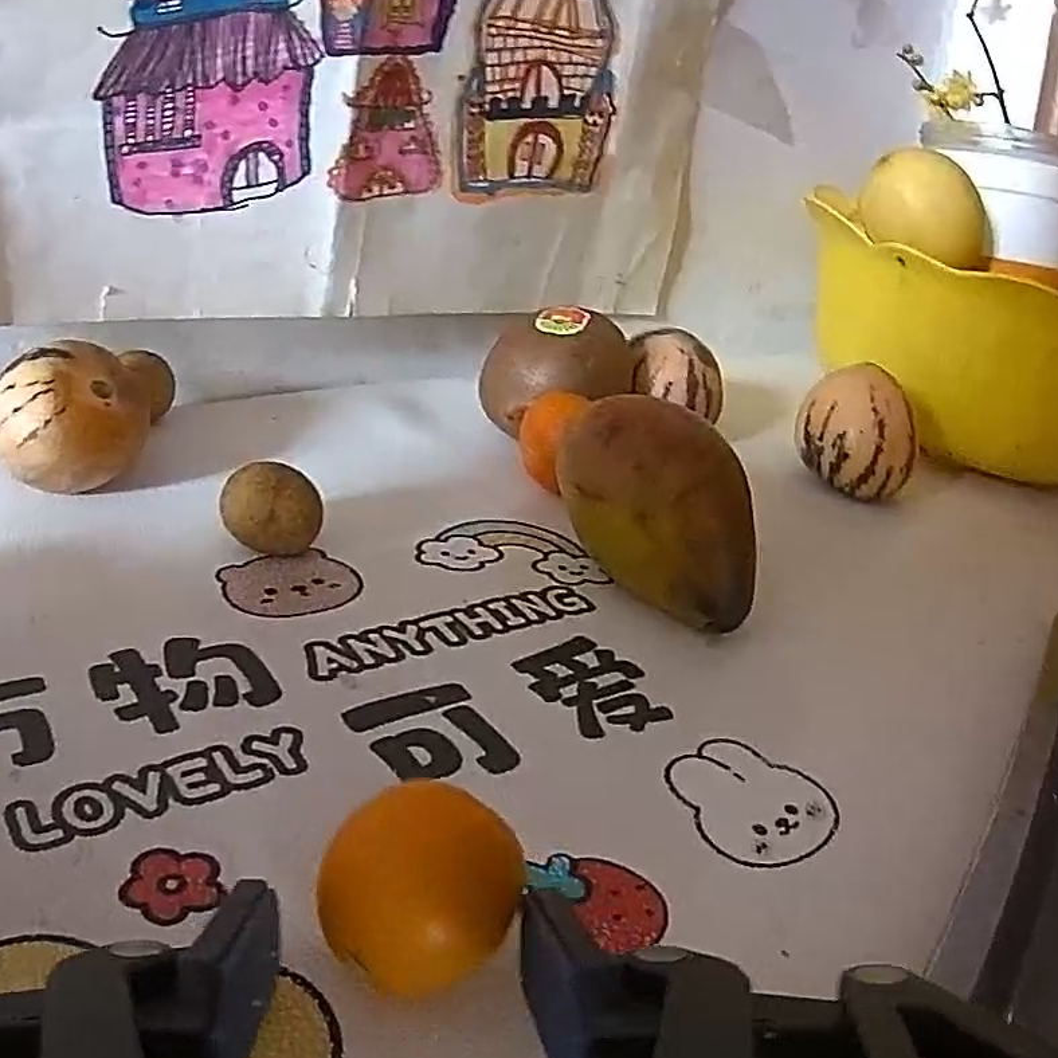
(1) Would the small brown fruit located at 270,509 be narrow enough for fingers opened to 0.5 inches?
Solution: No
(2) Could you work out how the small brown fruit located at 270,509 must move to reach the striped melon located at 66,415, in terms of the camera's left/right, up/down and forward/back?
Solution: Left 2.4 inches / up 1.2 inches / forward 0.3 inches
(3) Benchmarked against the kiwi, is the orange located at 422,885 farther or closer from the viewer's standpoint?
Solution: Closer
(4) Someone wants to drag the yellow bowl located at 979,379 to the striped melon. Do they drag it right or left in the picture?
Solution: Left
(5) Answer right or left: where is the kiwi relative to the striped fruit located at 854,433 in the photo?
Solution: Left
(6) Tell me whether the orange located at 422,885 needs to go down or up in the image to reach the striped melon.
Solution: Up
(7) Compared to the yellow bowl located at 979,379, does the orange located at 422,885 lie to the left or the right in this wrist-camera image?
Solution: Left
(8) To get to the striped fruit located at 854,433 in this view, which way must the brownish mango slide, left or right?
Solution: Right
